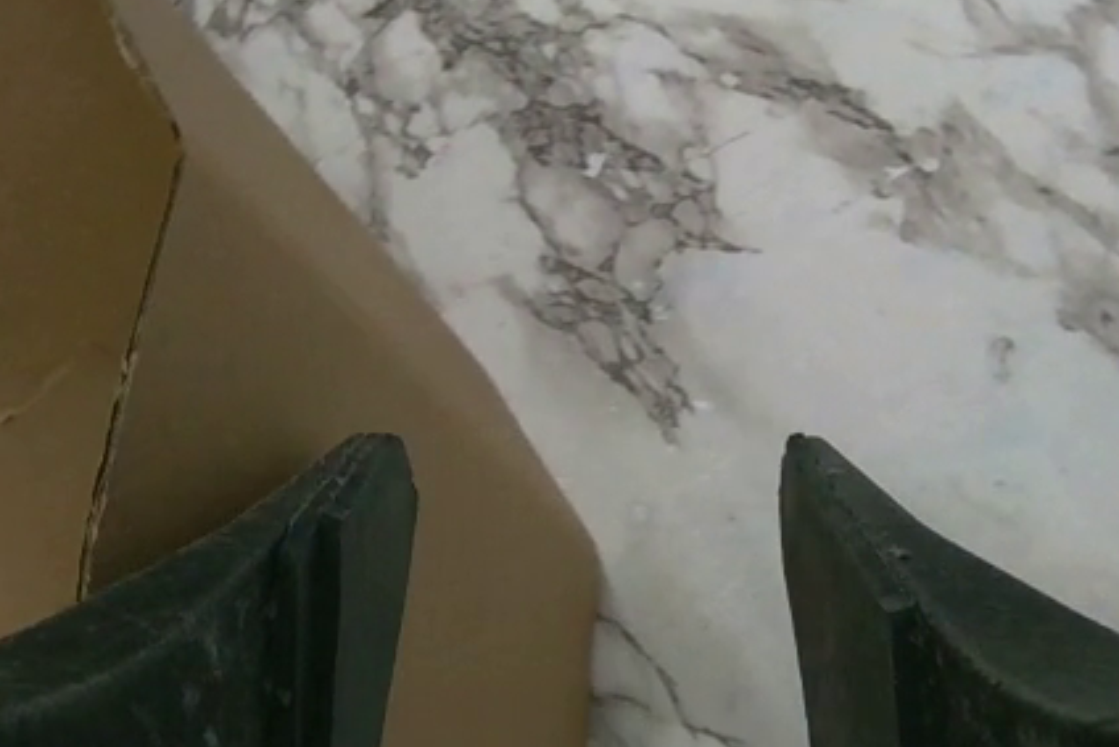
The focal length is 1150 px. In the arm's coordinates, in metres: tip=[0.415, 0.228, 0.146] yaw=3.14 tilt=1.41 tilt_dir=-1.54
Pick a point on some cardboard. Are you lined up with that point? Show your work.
Cardboard: pixel (6, 312)
Where the gripper would land, going straight down: (718, 685)
Error right in the image: about -0.102 m
Error up in the image: about 0.038 m
Image right, in the arm's axes = (cos(yaw), sin(yaw)) = (cos(3.14), sin(3.14)) = (-1.000, 0.002)
Image up, in the arm's axes = (-sin(yaw), cos(yaw)) = (-0.002, -1.000)
Move = error right * image right + error up * image up = -0.102 * (-1.000, 0.002) + 0.038 * (-0.002, -1.000) = (0.102, -0.038) m
New position = tip + move = (0.415, 0.228) + (0.102, -0.038) = (0.517, 0.190) m
Distance to move = sqrt(0.102^2 + (-0.038)^2) = 0.109 m
Lined up (within 0.02 m)? 0.109 >= 0.02, so no
